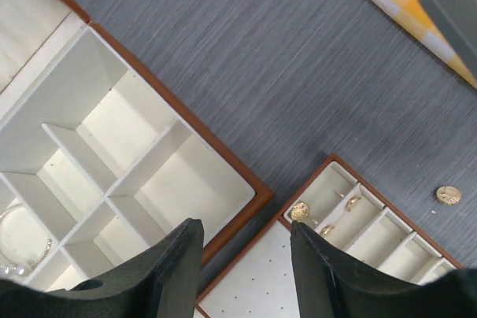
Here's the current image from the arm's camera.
end effector tip to the open box @ (x=256, y=191) distance ... 43 mm
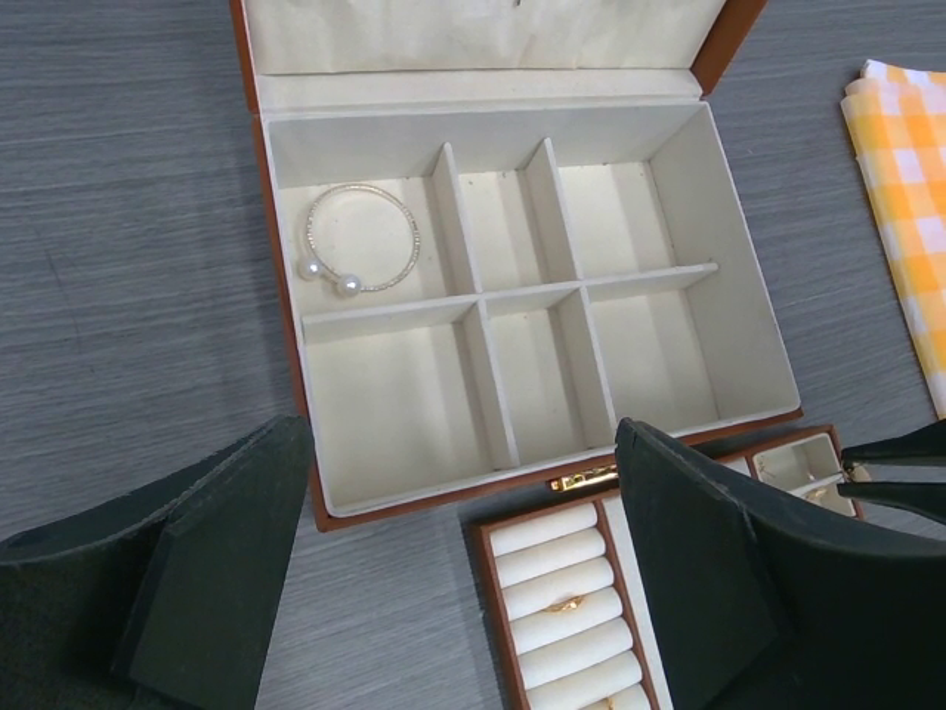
end effector tip to the box @ (x=401, y=401) distance ... 140 mm
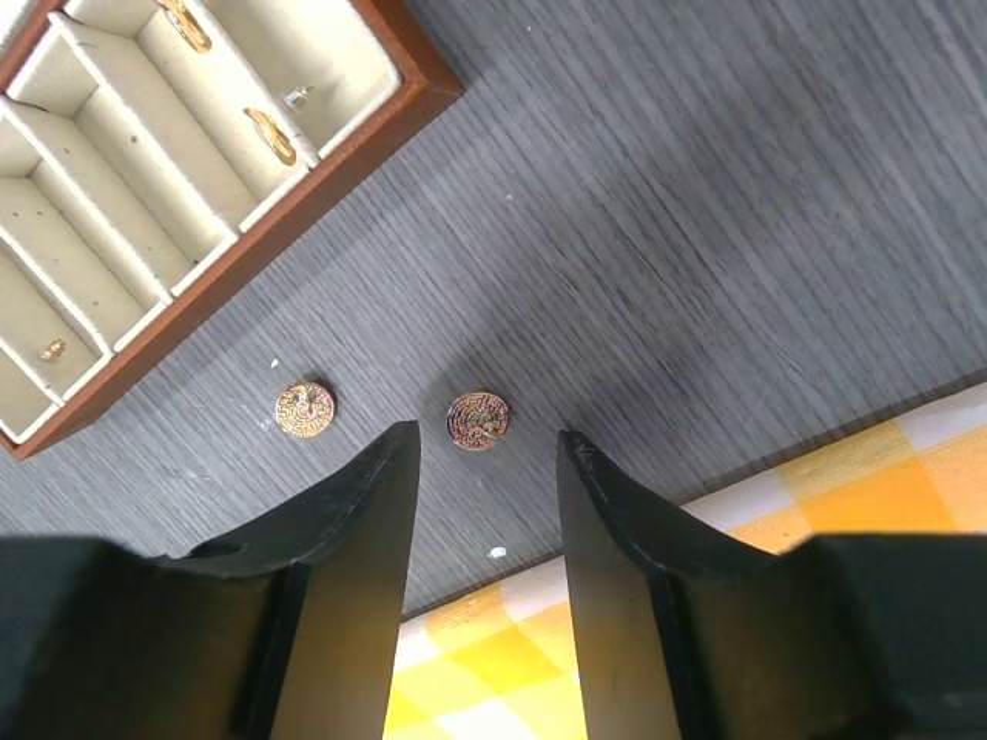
end effector tip to the tray @ (x=247, y=255) distance ... 69 mm
